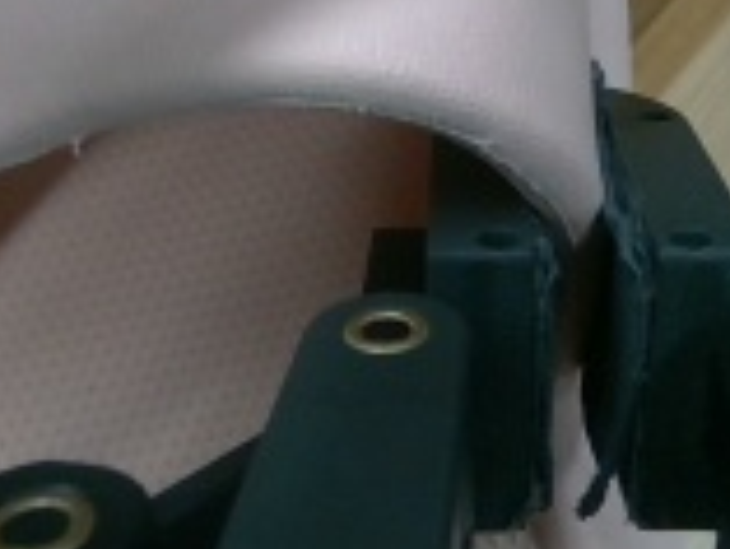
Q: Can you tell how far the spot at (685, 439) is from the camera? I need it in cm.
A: around 8.8 centimetres
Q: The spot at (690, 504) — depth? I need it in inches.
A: around 3.5 inches
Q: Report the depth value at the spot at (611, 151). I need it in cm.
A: around 10.6 centimetres
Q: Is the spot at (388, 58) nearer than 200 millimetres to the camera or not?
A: yes
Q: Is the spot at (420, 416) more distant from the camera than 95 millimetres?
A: no
